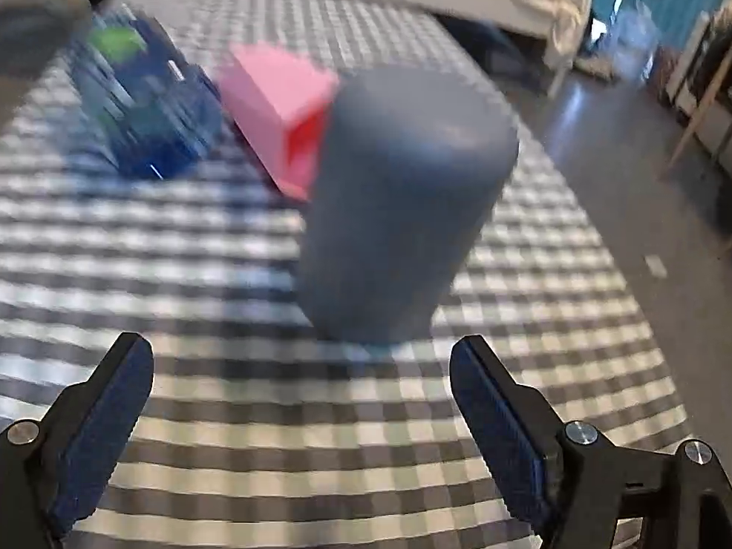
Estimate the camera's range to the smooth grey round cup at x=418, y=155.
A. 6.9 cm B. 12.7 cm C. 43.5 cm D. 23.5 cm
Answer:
B
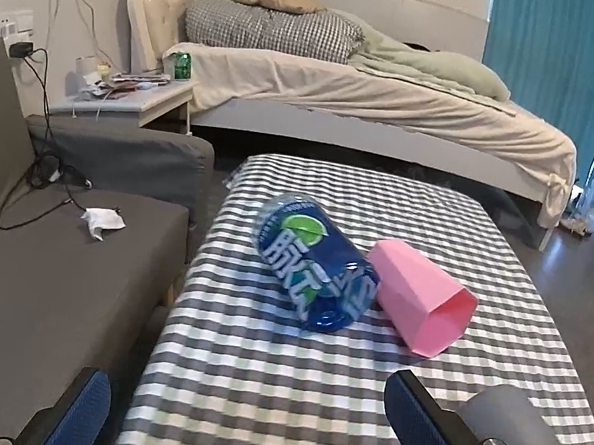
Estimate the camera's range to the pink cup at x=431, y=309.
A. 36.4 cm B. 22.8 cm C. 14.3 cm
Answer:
B
